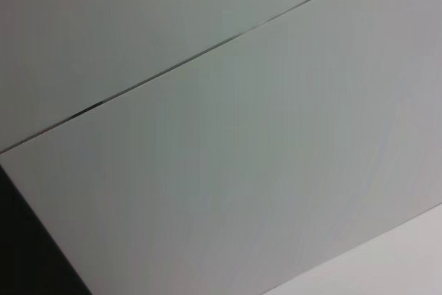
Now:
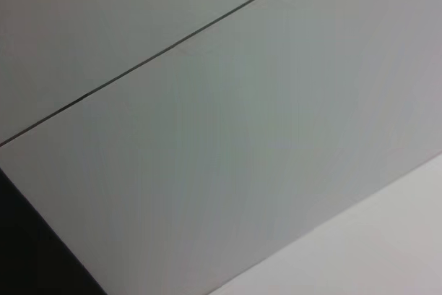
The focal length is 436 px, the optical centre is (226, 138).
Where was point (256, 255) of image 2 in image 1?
[266, 285]
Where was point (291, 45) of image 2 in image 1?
[318, 65]
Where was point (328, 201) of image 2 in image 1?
[347, 233]
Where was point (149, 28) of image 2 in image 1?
[171, 38]
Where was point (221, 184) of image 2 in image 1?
[234, 205]
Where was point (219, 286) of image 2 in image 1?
out of view
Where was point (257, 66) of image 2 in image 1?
[280, 84]
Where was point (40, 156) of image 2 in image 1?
[49, 162]
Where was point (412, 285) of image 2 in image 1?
out of view
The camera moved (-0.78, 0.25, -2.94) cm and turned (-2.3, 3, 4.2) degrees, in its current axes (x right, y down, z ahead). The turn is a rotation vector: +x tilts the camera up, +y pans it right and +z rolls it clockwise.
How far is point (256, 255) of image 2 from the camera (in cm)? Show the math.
Match in image 1: (266, 285)
Lens distortion: small
Without the rotation = (266, 285) rotated by (2.3, -3, -4.2) degrees = (253, 263)
Disparity in y = 263 - 255 = 8 px, too small to triangulate
Depth by eye ≈ 68.3 cm
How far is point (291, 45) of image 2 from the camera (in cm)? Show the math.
Match in image 1: (318, 65)
Lens distortion: small
Without the rotation = (318, 65) rotated by (2.3, -3, -4.2) degrees = (289, 42)
Disparity in y = 42 - 45 = -3 px, too small to triangulate
Depth by eye ≈ 60.5 cm
